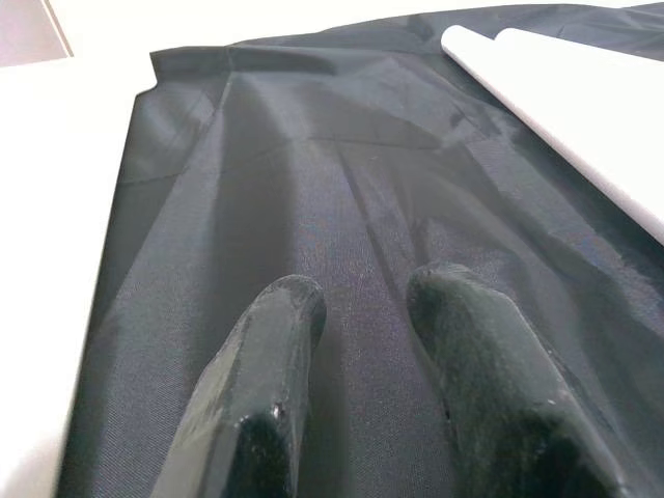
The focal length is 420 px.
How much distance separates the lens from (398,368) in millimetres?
113

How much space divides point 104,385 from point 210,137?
0.583 ft

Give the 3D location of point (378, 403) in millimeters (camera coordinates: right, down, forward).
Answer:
(12, 40, 106)

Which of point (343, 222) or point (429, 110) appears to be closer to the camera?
point (343, 222)

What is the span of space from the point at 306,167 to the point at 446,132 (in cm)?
8.6

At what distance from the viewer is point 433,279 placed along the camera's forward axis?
90mm

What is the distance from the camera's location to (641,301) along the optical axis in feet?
0.424

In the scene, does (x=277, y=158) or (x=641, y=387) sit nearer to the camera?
(x=641, y=387)

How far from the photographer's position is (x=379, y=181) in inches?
7.60

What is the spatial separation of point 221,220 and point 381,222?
68 millimetres

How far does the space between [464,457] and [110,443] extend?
8.5 cm

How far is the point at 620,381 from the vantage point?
0.362ft

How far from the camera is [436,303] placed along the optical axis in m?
0.087

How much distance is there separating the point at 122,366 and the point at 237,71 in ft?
0.899

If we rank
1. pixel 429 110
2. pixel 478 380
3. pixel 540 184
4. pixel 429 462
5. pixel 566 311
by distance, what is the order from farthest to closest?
pixel 429 110
pixel 540 184
pixel 566 311
pixel 429 462
pixel 478 380

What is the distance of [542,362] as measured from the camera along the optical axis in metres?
0.061

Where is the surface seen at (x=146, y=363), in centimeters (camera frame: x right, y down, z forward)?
(-5.3, 3.4, 11.9)

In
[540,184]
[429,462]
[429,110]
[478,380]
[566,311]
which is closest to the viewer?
[478,380]

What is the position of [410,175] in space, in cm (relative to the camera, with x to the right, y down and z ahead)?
(3.6, -3.2, 19.6)

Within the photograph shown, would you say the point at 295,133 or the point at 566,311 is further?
the point at 295,133

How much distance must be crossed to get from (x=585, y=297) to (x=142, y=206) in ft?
0.617

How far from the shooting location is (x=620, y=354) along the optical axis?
117 millimetres

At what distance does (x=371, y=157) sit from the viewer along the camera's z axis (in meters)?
0.212
